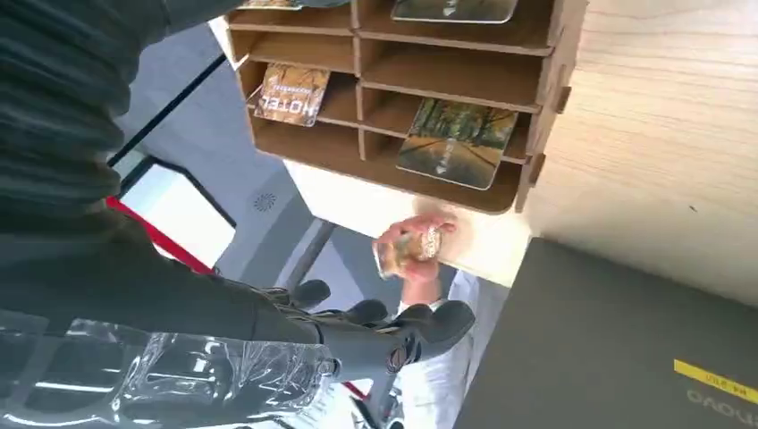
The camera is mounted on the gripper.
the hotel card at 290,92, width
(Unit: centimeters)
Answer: roughly 3.7 centimeters
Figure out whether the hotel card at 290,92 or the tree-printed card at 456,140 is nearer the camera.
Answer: Going with the tree-printed card.
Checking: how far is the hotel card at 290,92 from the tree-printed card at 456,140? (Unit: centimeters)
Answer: It comes to 11.5 centimeters.
